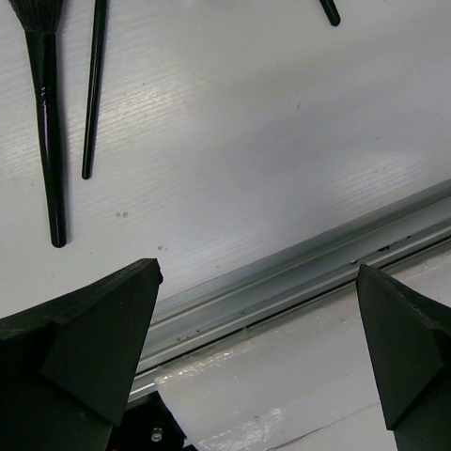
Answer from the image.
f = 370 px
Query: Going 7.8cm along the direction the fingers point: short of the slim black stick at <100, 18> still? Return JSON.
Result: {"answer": true}
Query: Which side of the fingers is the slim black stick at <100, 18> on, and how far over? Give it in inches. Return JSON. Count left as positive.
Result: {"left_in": 4.4}
